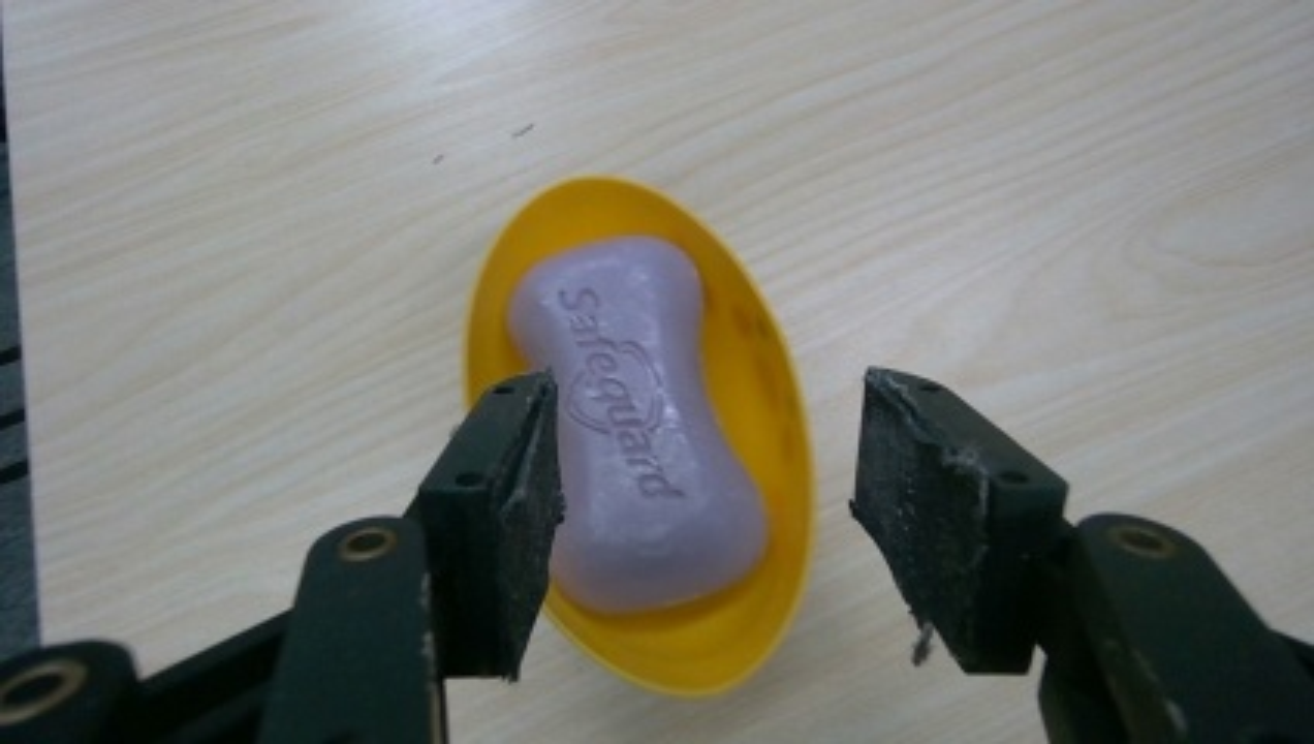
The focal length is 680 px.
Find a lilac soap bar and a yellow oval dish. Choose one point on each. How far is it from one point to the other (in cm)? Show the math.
Lilac soap bar: pixel (664, 528), depth ≈ 14.5 cm
Yellow oval dish: pixel (686, 649), depth ≈ 15.2 cm
Gap in the image plane ≈ 2.9 cm
Depth gap = 15.2 − 14.5 = 0.7 cm
Straight-line distance = √(gap in the image plane² + depth gap²) = √(2.9² + 0.7²) = 3.0 cm
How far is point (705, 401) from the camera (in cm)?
16.0
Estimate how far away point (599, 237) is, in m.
0.182
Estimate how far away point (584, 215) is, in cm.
18.1
